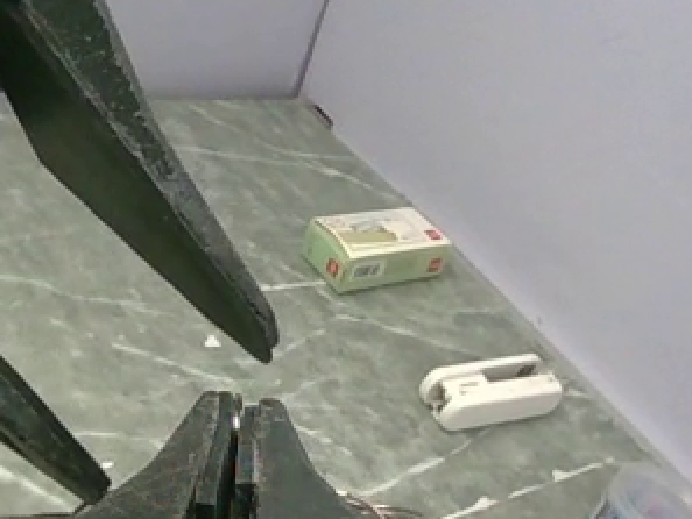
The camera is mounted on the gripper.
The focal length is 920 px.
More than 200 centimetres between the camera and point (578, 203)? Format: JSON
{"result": false}
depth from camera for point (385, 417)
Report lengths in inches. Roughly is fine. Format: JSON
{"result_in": 24}
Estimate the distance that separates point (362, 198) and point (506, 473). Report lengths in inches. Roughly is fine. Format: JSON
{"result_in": 13}
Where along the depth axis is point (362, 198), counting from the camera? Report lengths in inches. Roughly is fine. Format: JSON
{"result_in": 33}
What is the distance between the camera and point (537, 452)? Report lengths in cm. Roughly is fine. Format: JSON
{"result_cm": 64}
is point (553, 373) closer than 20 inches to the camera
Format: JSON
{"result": false}
